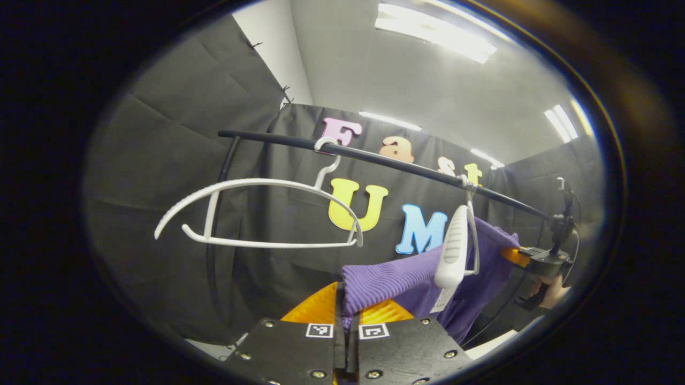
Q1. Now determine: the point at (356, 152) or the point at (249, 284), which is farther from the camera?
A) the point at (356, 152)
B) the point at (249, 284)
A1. B)

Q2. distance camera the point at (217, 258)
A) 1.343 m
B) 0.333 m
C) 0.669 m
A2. C)

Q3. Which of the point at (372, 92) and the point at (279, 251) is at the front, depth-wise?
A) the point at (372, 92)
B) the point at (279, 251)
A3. B)

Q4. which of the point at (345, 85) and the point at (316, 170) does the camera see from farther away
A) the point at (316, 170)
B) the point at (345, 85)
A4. B)

